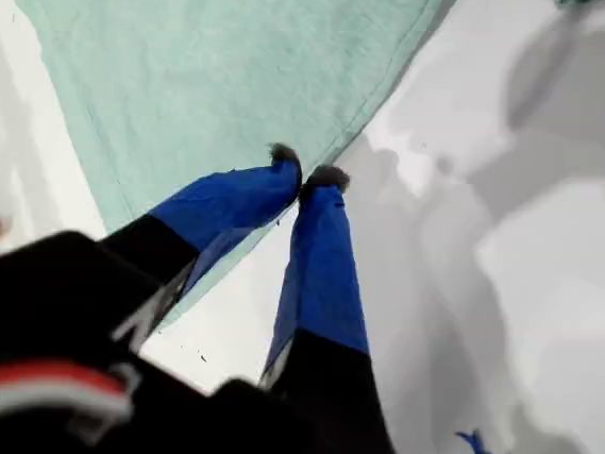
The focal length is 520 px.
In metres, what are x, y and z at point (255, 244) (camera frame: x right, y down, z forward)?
(-0.021, 0.008, 0.230)

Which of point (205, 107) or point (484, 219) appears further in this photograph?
point (205, 107)

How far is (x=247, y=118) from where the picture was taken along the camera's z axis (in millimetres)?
227

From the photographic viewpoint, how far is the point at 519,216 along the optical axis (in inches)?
6.36

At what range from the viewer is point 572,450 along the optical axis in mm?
159

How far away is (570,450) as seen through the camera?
0.522ft

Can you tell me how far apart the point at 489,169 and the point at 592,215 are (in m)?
0.032

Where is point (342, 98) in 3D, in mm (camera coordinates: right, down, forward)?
(15, -49, 198)

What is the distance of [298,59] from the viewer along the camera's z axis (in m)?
0.209

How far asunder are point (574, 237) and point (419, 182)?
50mm

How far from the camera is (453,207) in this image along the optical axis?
0.567 feet

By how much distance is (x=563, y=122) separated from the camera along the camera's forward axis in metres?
0.153

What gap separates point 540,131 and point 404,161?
0.144ft

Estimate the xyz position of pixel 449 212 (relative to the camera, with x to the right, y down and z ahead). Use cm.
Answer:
(4.9, -0.5, 17.4)

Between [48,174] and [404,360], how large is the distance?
0.240 meters

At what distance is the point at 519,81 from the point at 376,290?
0.277ft

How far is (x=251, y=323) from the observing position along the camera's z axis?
0.768 ft

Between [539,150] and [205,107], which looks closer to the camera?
[539,150]

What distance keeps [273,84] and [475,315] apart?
121 millimetres

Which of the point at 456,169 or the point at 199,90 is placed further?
the point at 199,90

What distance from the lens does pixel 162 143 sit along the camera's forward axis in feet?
0.846
